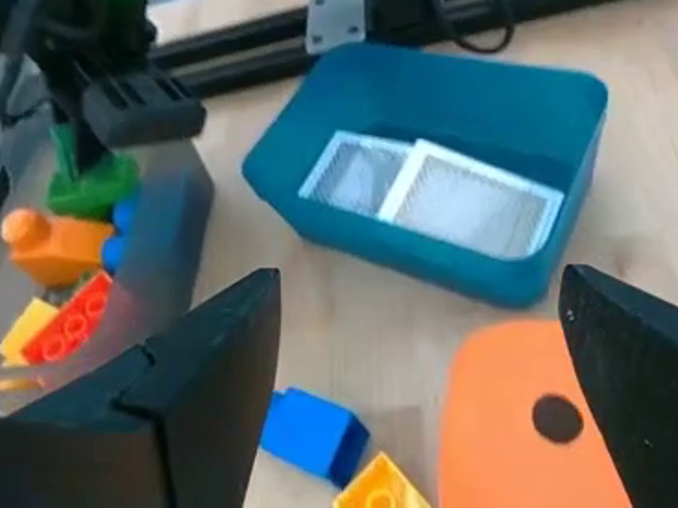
fingertip-to-small blue block near (x=311, y=433) lateral offset = left by 34 mm
axial distance tip to the small blue block near (x=311, y=433) = 128 mm
the small blue block near (x=311, y=433) height off gripper centerline, wrist view = down by 152 mm
